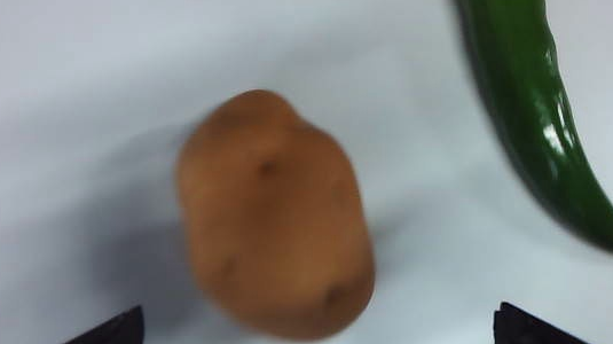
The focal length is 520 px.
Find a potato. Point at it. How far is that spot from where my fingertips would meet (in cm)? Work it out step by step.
Where the fingertips would meet: pixel (325, 342), depth ≈ 12.3 cm
Potato: pixel (281, 250), depth ≈ 16.4 cm
Ahead = object depth - fingertip depth = 16.4 - 12.3 = 4.1 cm
Right of the fingertips ≈ -1.4 cm
Down from the fingertips ≈ -1.9 cm
Distance = sqrt(ahead^2 + right^2 + down^2) = sqrt(4.1^2 + (-1.4)^2 + (-1.9)^2) = 4.7 cm
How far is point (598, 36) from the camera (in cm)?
25.4
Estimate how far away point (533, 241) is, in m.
0.244
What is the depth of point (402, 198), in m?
0.239
